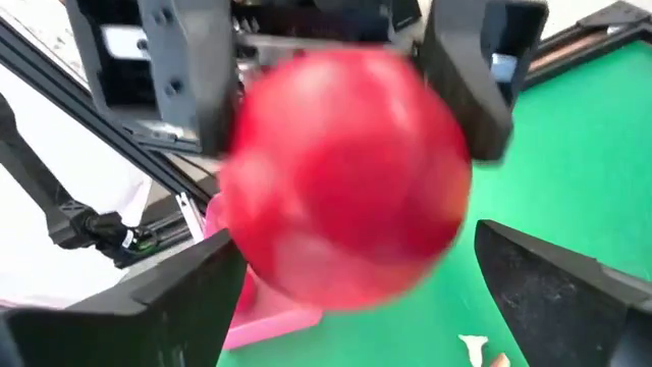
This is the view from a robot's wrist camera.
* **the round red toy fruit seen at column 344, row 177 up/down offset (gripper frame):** 32 mm up
